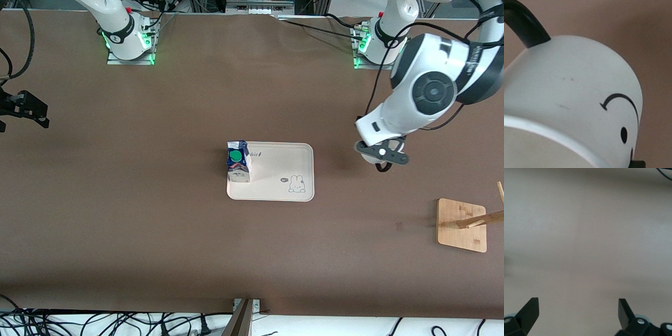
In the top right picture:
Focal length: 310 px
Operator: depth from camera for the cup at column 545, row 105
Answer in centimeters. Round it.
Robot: Approx. 13 cm.
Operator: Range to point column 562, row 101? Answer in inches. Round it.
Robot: Approx. 5 in.
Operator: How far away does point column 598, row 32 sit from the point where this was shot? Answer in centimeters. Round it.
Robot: Approx. 39 cm.
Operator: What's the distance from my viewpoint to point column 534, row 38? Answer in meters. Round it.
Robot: Approx. 0.17 m.
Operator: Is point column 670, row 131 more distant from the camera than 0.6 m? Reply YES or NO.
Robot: NO.
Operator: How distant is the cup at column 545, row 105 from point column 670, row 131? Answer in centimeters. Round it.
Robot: Approx. 34 cm.
